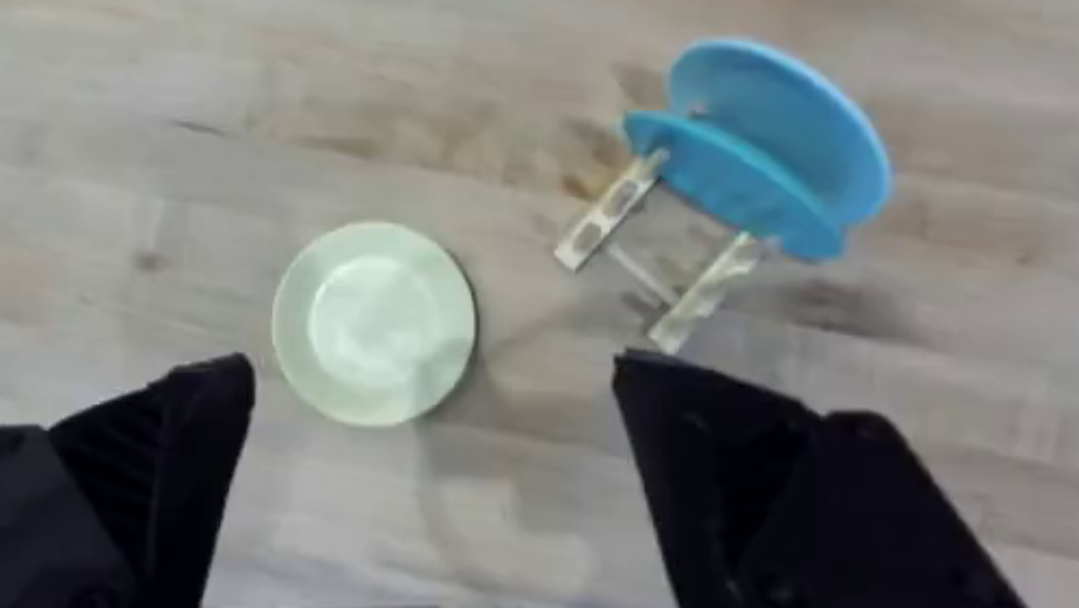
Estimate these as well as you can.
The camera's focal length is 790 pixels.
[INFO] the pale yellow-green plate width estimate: 114 millimetres.
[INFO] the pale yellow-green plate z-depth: 444 millimetres.
